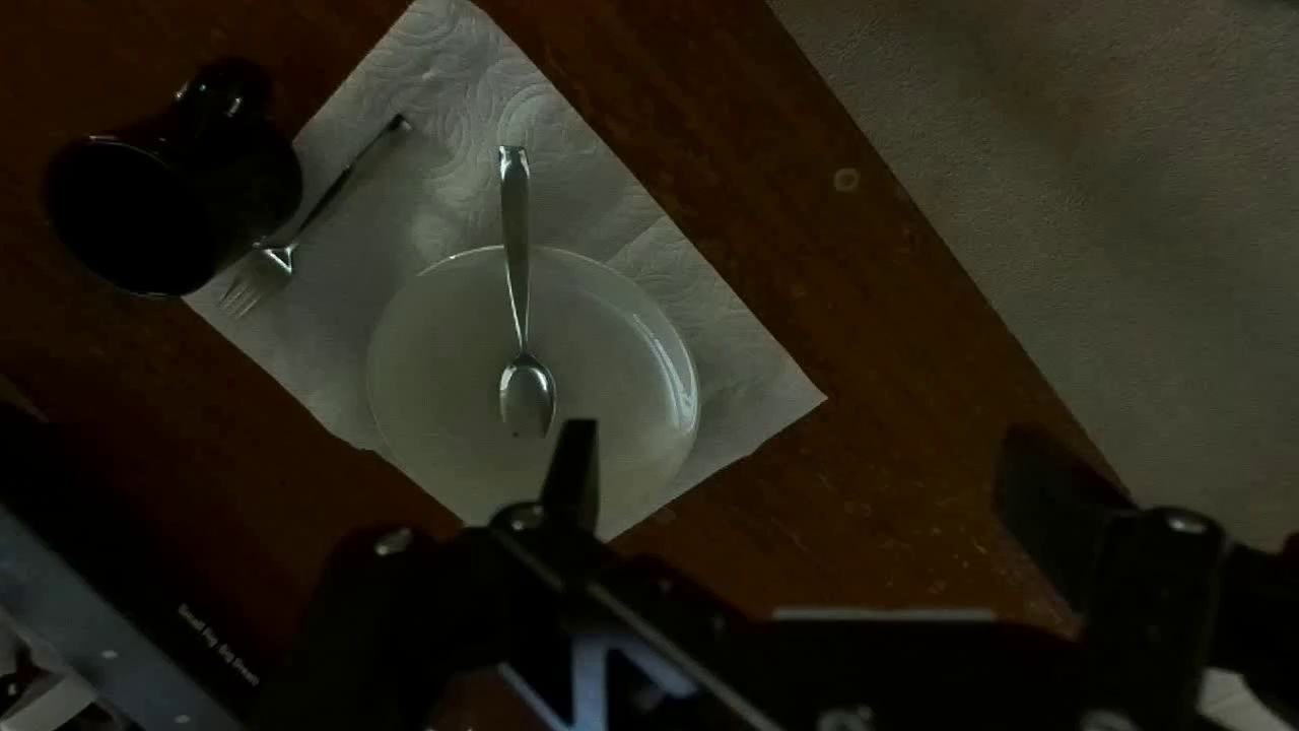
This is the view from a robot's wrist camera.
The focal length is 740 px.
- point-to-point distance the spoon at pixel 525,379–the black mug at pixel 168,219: 8.4 in
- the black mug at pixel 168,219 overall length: 4.7 in
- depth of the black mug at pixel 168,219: 15.3 in
